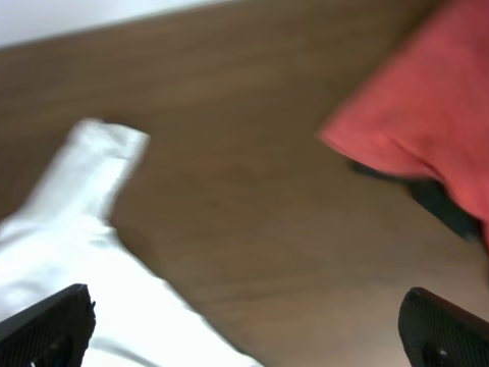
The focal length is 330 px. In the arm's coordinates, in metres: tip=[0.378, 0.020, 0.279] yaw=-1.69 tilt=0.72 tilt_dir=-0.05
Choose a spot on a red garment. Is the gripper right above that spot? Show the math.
Red garment: pixel (459, 116)
Spot straight below the gripper: (262, 286)
Offset right in the picture ≈ 0.240 m
Offset up in the picture ≈ 0.197 m
Picture right, in the arm's axes = (cos(yaw), sin(yaw)) = (cos(-1.69), sin(-1.69)) = (-0.119, -0.993)
Picture up, in the arm's axes = (-sin(yaw), cos(yaw)) = (0.993, -0.119)
Move = offset right * picture right + offset up * picture up = 0.240 * (-0.119, -0.993) + 0.197 * (0.993, -0.119) = (0.167, -0.262) m
Target = tip + move = (0.378, 0.020) + (0.167, -0.262) = (0.545, -0.242) m
Length of the move = sqrt(0.167^2 + (-0.262)^2) = 0.311 m
Lined up (within 0.02 m)? 0.311 >= 0.02, so no
